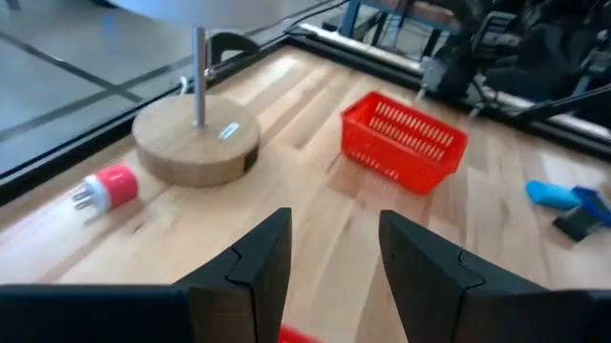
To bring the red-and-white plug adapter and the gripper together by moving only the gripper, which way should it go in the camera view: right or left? Left.
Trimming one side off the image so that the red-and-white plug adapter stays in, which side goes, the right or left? Right.
